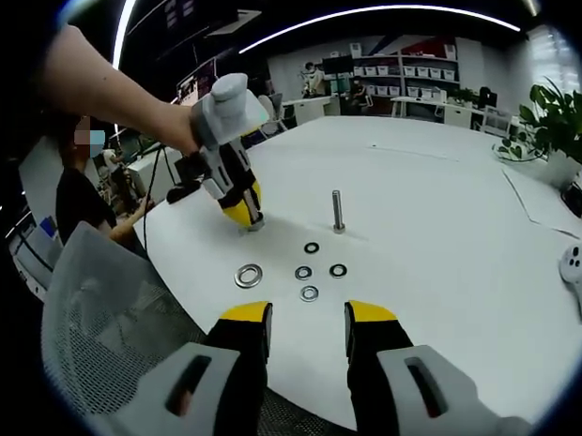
[INFO] range to the tall thin stud at (x=337, y=210): 249 mm
[INFO] the white table at (x=437, y=276) vs the large washer at (x=249, y=276) nearer: the white table
[INFO] range the spot at (x=143, y=170) to the tall thin stud at (x=337, y=210): 2315 mm
[INFO] foreground pick, the spot at (x=145, y=249) vs the spot at (x=373, y=226): the spot at (x=373, y=226)
[INFO] the short thick threaded stud at (x=252, y=221) depth from viewpoint: 300 mm
[INFO] distance camera to the spot at (x=303, y=113): 3352 mm
[INFO] camera range to the spot at (x=385, y=304): 166 mm
[INFO] distance camera to the spot at (x=236, y=247): 287 mm
